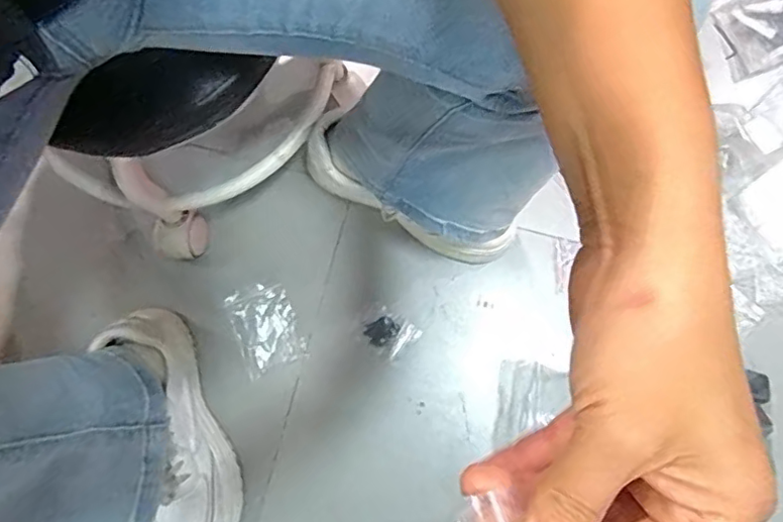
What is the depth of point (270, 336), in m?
0.64
